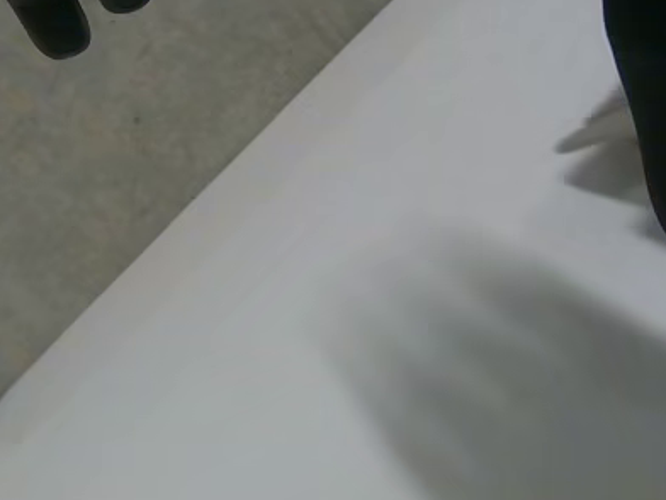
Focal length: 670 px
Looking at point (80, 111) and point (384, 306), the camera sits closer to point (384, 306).
Point (80, 111) and point (637, 303) sit about 56.8 centimetres from each other.
Judging by eye, point (637, 303) is 22.8 centimetres from the camera.
Of point (384, 235) and point (627, 460), the more remote from the camera is point (384, 235).
Along the camera's viewing axis, point (491, 420) is 23.9 centimetres out.
